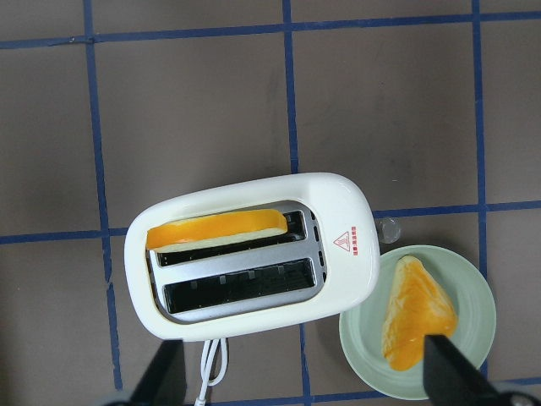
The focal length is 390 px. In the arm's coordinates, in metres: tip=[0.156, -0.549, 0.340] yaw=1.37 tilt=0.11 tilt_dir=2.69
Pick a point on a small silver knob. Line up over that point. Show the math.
Small silver knob: at (389, 227)
Spot straight below the gripper: (281, 266)
Offset right in the picture ≈ 0.101 m
Offset up in the picture ≈ 0.032 m
Picture right, in the arm's axes = (cos(yaw), sin(yaw)) = (cos(1.37), sin(1.37)) = (0.199, 0.980)
Picture up, in the arm's axes = (-sin(yaw), cos(yaw)) = (-0.980, 0.199)
Move = offset right · picture right + offset up · picture up = 0.101 · (0.199, 0.980) + 0.032 · (-0.980, 0.199) = (-0.011, 0.105) m
New position = tip + move = (0.156, -0.549) + (-0.011, 0.105) = (0.145, -0.444) m
Distance to move = √((-0.011)² + 0.105²) = 0.106 m
Lined up to begin with (within 0.02 m)? 0.106 ≥ 0.02, so no
